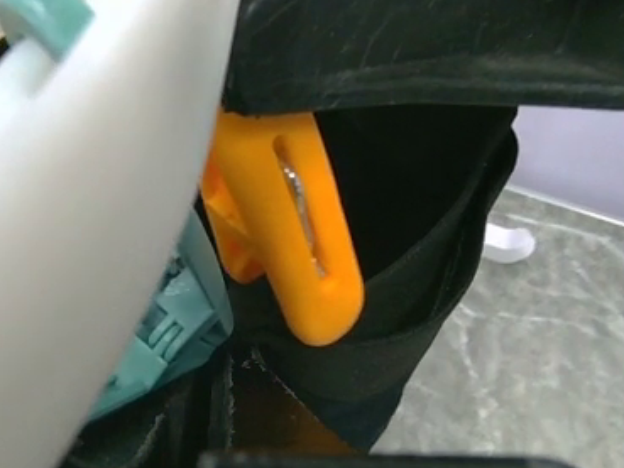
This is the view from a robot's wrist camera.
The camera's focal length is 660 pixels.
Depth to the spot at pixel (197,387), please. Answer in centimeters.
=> ~9.4 cm
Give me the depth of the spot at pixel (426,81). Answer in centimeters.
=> ~9.1 cm
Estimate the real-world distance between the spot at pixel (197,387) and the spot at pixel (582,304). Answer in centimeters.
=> ~59.7 cm
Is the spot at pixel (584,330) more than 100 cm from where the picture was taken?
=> No
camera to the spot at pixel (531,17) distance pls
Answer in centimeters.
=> ~10.1 cm
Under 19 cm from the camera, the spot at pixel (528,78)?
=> Yes
